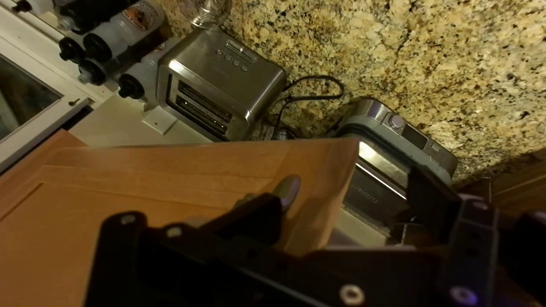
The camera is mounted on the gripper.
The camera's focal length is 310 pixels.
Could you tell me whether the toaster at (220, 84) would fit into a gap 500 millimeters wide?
yes

